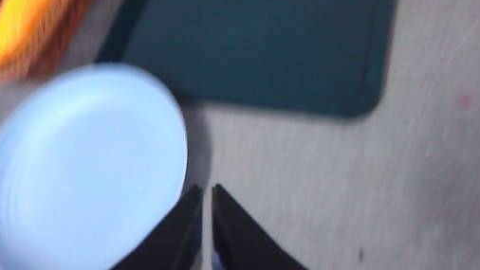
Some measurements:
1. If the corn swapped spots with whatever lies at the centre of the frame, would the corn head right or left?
right
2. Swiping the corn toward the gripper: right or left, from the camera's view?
right
